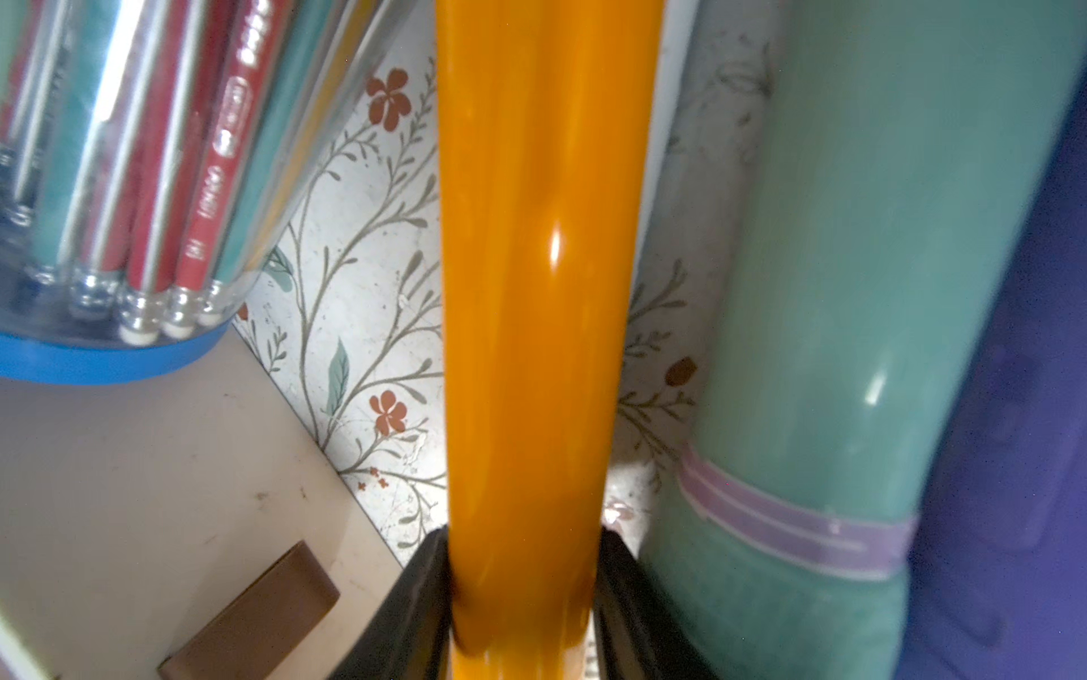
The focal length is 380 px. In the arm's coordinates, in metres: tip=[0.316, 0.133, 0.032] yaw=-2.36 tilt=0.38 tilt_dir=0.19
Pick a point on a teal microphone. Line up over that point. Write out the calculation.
Teal microphone: at (852, 295)
Going straight down, the gripper lands at: (555, 487)
Offset right in the image: about 0.053 m
Offset up in the image: about 0.065 m
Image right, in the arm's axes = (cos(yaw), sin(yaw)) = (cos(-2.36), sin(-2.36)) = (-0.710, -0.704)
Image up, in the arm's axes = (-sin(yaw), cos(yaw)) = (0.704, -0.710)
Move = offset right * image right + offset up * image up = 0.053 * (-0.710, -0.704) + 0.065 * (0.704, -0.710) = (0.008, -0.083) m
Goal = tip + move = (0.316, 0.133) + (0.008, -0.083) = (0.324, 0.050) m
Distance to move = sqrt(0.008^2 + (-0.083)^2) = 0.083 m
Already lined up (within 0.02 m)? 0.083 >= 0.02, so no
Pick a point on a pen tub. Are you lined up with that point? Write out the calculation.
Pen tub: at (118, 176)
Going straight down, the gripper lands at: (555, 487)
Offset right in the image: about -0.074 m
Offset up in the image: about 0.082 m
Image right, in the arm's axes = (cos(yaw), sin(yaw)) = (cos(-2.36), sin(-2.36)) = (-0.710, -0.704)
Image up, in the arm's axes = (-sin(yaw), cos(yaw)) = (0.704, -0.710)
Move = offset right * image right + offset up * image up = -0.074 * (-0.710, -0.704) + 0.082 * (0.704, -0.710) = (0.110, -0.006) m
Goal = tip + move = (0.316, 0.133) + (0.110, -0.006) = (0.426, 0.127) m
Distance to move = sqrt(0.110^2 + (-0.006)^2) = 0.110 m
Lined up (within 0.02 m)? 0.110 >= 0.02, so no
